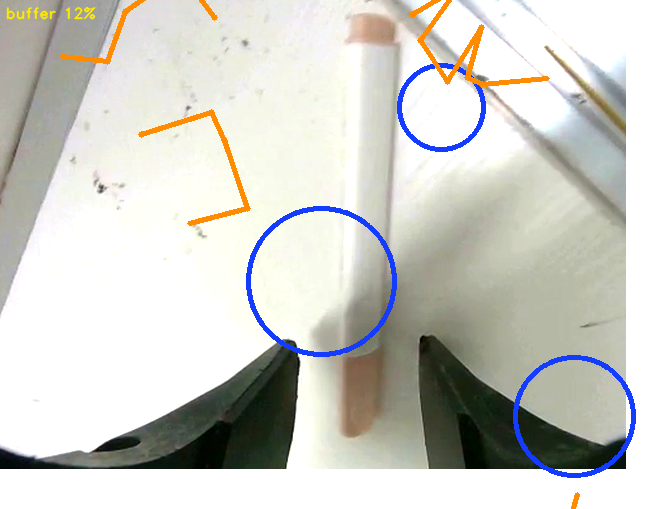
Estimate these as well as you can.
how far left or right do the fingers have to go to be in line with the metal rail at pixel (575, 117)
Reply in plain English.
That's 5.8 centimeters right.
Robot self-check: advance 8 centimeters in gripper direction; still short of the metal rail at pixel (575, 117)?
no
